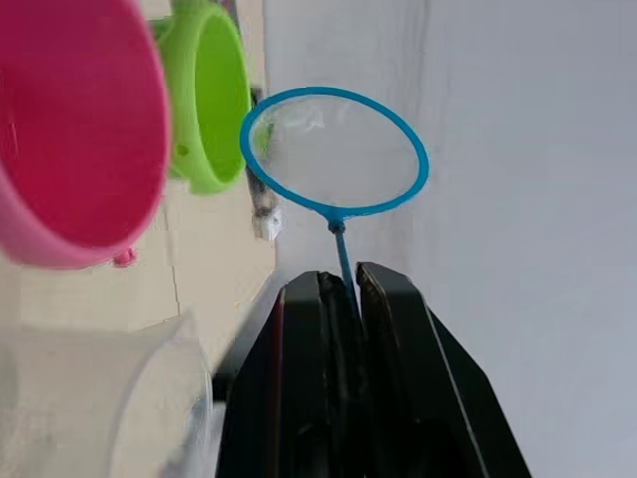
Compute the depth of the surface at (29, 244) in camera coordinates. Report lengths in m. 0.121 m or so.
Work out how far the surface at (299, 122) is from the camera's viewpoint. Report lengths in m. It's about 0.189 m away.
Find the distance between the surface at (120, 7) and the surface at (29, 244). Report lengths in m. roughly 0.095 m
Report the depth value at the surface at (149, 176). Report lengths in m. Estimated at 0.184 m.
